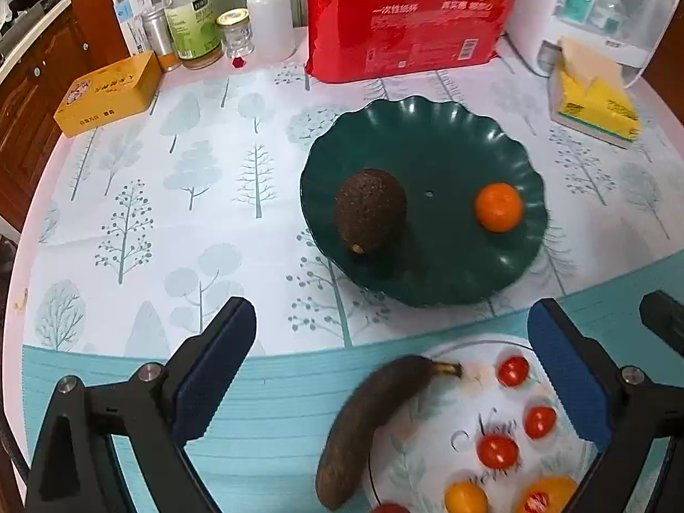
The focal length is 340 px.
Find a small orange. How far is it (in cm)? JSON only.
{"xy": [499, 205], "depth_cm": 29.7}
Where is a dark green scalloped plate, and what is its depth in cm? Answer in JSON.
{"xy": [443, 153], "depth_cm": 36.3}
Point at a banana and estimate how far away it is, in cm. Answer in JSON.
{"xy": [391, 384], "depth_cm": 21.7}
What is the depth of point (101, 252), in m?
0.271
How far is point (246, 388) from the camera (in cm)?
22.7
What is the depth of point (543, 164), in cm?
37.9
